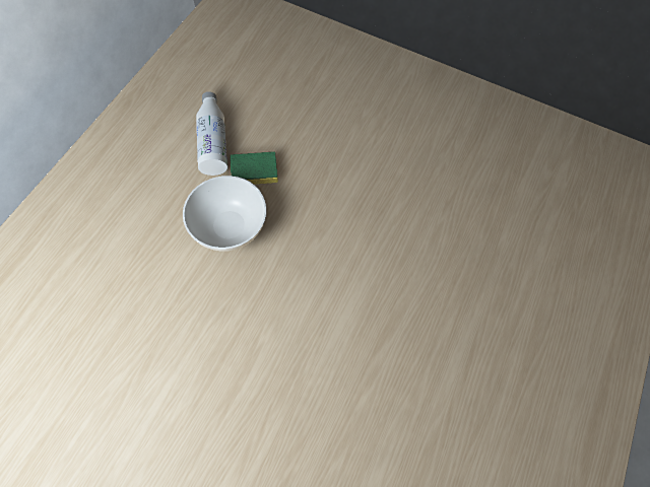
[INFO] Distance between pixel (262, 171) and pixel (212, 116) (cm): 15.3
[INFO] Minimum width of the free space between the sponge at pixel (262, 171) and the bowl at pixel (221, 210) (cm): 2.2
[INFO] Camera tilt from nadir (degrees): 24
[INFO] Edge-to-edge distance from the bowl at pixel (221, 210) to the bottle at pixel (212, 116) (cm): 4.3
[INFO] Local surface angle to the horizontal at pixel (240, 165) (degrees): 0
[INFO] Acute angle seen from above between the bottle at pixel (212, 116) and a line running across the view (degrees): 82
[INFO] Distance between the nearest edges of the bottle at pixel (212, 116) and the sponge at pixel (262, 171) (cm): 0.6
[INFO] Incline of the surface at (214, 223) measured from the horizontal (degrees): 5
